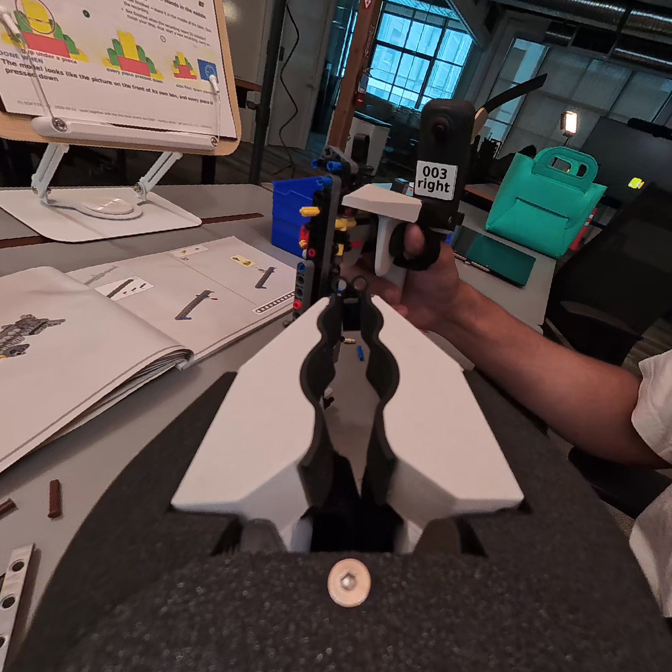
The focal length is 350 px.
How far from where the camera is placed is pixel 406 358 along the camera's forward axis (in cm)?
10.1

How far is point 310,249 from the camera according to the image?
21.3cm

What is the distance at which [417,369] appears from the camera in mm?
96

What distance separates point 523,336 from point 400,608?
0.37 metres

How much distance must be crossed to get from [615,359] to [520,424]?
1.21 metres

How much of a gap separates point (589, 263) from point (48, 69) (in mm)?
1461

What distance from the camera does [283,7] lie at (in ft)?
2.33

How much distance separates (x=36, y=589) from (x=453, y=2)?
22.190 feet

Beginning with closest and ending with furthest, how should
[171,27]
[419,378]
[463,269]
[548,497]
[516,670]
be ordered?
[516,670] < [548,497] < [419,378] < [171,27] < [463,269]

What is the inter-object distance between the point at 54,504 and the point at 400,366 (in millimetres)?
233

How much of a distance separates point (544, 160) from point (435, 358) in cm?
133.5

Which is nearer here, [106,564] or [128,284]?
[106,564]

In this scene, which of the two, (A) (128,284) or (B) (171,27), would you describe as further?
(B) (171,27)

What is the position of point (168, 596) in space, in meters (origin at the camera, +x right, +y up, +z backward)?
(-0.023, -0.036, -0.049)

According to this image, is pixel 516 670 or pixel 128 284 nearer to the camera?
pixel 516 670

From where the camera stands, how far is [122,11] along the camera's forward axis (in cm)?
41.8

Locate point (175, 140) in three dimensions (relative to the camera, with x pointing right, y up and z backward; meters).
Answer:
(-0.204, 0.253, -0.470)

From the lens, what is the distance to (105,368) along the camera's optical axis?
28.2cm

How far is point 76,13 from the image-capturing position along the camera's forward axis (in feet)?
1.26

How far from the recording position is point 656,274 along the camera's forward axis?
980 millimetres

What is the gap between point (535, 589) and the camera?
47 mm

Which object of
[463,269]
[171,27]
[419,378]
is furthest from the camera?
[463,269]

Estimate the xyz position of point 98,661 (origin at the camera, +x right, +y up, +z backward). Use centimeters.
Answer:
(-2.9, -4.0, -4.4)
